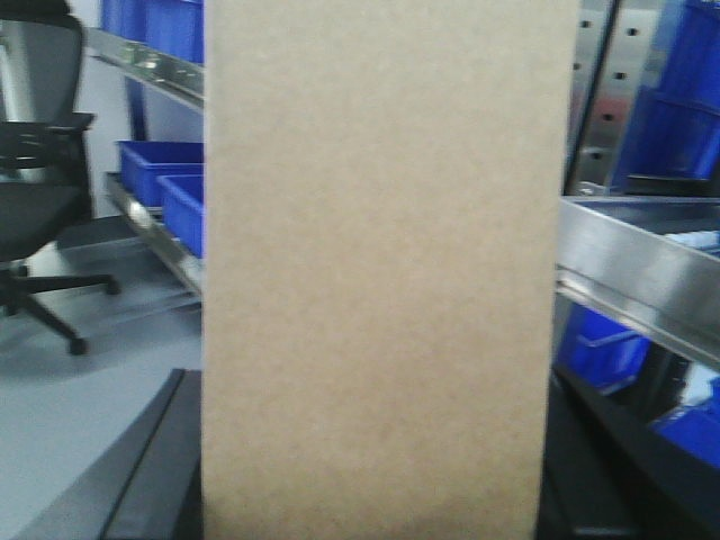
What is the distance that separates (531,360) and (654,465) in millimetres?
19

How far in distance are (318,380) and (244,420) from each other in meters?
0.01

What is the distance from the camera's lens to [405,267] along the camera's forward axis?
0.07 metres

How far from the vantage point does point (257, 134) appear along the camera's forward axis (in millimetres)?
69

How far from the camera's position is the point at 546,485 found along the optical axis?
0.08 m

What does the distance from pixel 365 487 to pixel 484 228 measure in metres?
0.04

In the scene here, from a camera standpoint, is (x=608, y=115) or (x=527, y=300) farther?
(x=608, y=115)

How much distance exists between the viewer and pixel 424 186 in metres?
0.07

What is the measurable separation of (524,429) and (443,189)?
35 mm

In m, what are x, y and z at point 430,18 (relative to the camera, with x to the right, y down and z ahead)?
(0.009, -0.029, 0.071)

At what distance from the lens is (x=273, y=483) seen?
0.08 metres

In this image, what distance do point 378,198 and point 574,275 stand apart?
0.57m

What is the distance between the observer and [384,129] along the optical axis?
0.07m

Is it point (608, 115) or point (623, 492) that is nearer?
point (623, 492)

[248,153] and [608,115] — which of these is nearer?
[248,153]

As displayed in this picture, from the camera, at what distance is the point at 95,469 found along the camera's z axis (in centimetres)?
7.4

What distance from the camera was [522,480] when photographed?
0.08 meters

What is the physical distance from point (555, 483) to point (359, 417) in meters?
0.03

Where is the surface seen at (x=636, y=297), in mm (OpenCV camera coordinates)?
(266, 45, 542)

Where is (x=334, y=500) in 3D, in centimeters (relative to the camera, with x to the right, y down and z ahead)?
(-0.4, 3.4, 7.5)

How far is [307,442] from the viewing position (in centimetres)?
7.5
